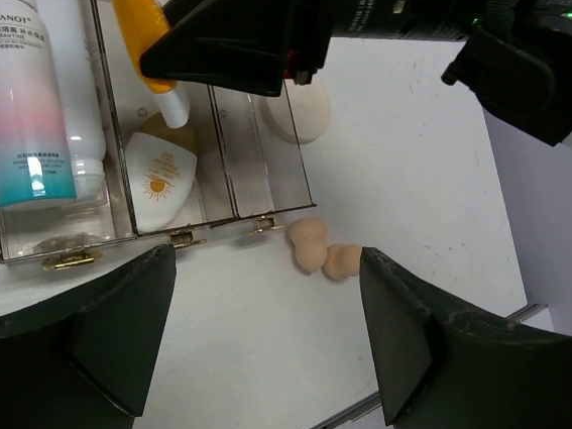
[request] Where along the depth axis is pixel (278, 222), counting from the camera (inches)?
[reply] Roughly 16.3 inches.
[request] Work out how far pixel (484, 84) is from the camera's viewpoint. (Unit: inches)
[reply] Roughly 8.5 inches.
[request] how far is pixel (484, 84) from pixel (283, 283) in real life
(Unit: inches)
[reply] Roughly 10.3 inches.
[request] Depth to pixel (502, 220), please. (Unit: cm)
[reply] Roughly 66.5 centimetres.
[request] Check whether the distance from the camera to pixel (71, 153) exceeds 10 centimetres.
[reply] Yes.
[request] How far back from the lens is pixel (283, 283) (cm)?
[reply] Roughly 40.7 centimetres.
